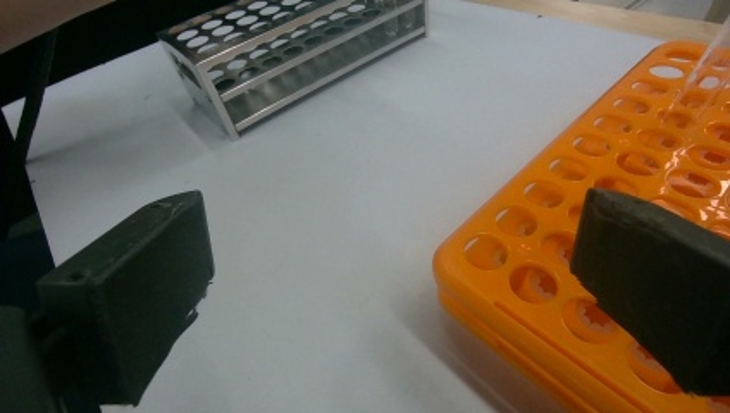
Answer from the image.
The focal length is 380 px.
How far is pixel (519,326) from me, looking through this camera in cm? -> Close to 13.7 centimetres.
Pixel (446,205) — depth in cm? -> Close to 24.3 centimetres.
Please report how much more distance separates the camera from pixel (362,184) than from pixel (672,350). Answer in cm. -> Estimated 20.2 centimetres.
what is distance of pixel (35,154) to the camera
Answer in cm. -> I'd say 36.9 centimetres.
